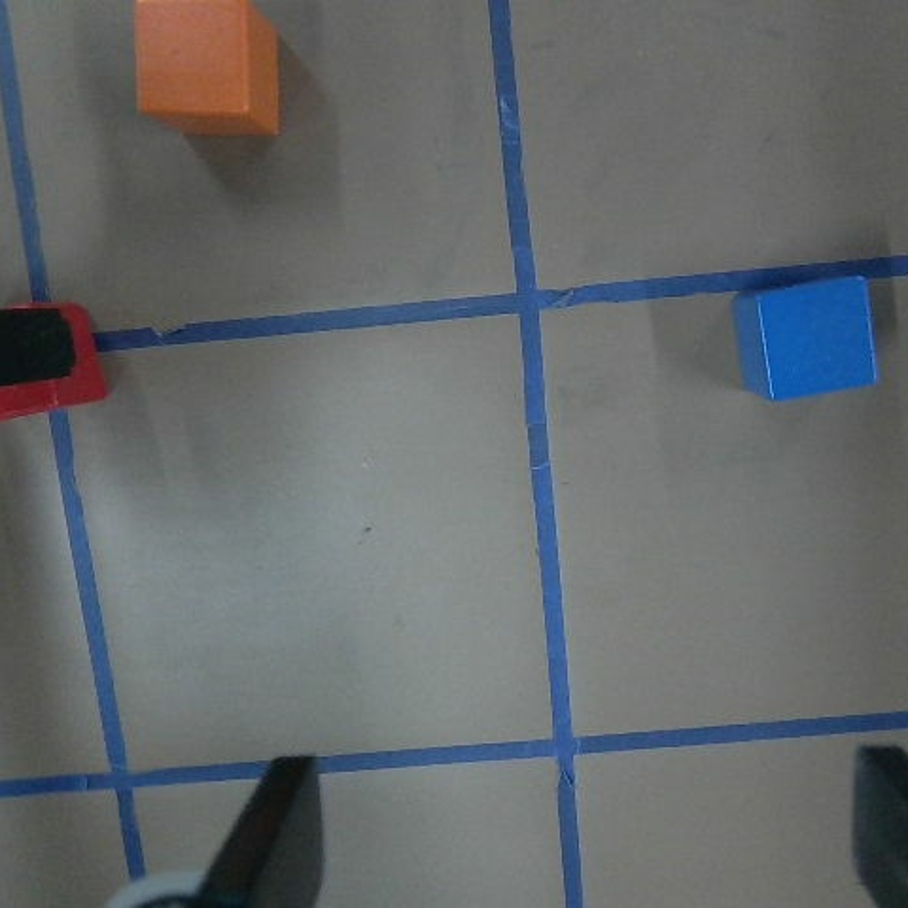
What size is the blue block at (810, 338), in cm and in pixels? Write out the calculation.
Actual size ≈ 6.0 cm
Edge pixels: (740, 350), (871, 329)
Size in the image = √((871 - 740)² + (350 - 329)²) = 133 px
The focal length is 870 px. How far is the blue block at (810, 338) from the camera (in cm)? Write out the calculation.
Distance from the camera = focal length · actual size / size in the image = 870 · 6.0 / 133 = 39.2 cm
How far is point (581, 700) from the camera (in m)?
0.472
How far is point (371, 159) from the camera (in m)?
0.430
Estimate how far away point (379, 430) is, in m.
0.451
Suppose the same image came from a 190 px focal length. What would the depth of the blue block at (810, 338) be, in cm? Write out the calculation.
Distance from the camera = focal length · actual size / size in the image = 190 · 6.0 / 133 = 8.6 cm
